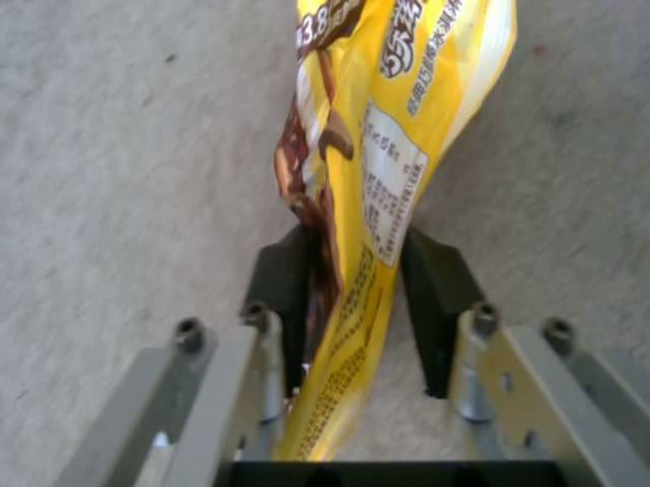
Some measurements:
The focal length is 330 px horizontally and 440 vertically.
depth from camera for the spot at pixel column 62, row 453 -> 5.7 inches
